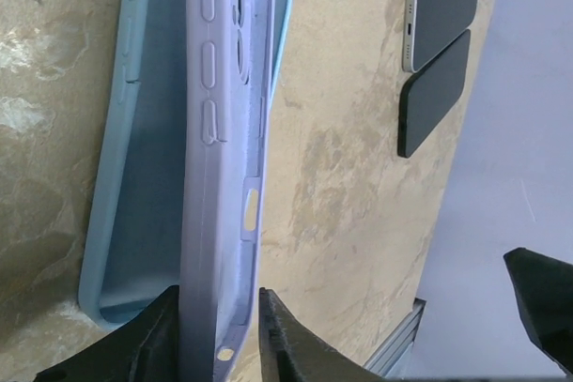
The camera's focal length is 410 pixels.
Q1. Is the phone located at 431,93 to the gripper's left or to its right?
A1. Looks like right.

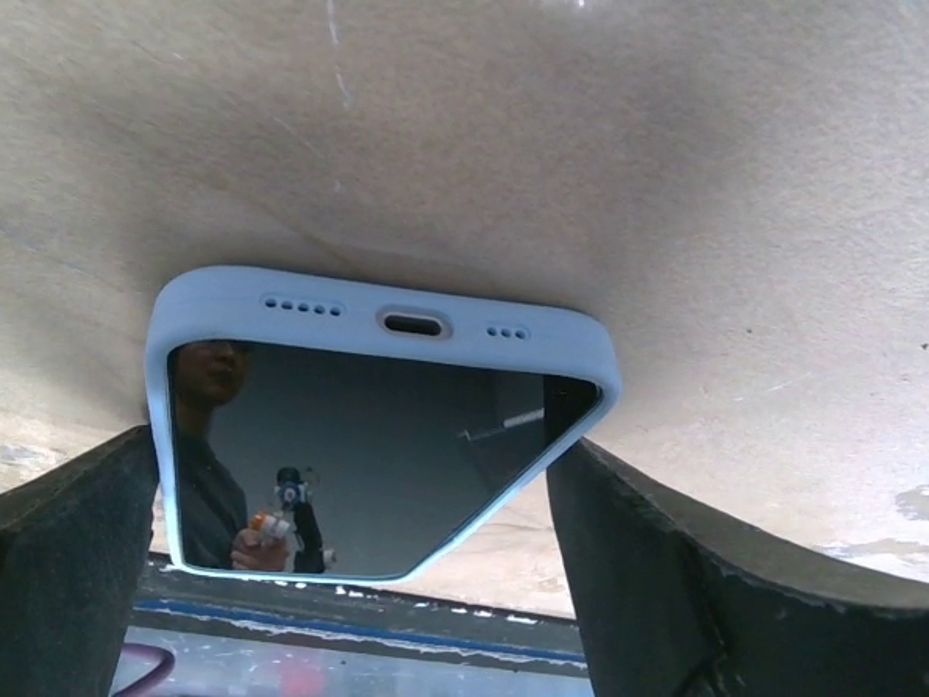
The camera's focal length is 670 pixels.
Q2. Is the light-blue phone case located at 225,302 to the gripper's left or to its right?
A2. Looks like left.

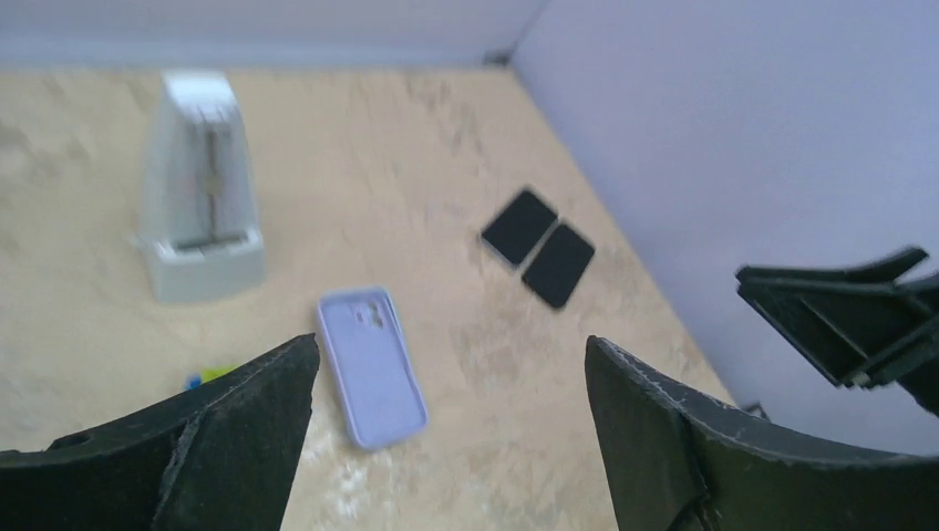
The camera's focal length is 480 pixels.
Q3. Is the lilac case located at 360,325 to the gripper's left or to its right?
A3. Looks like left.

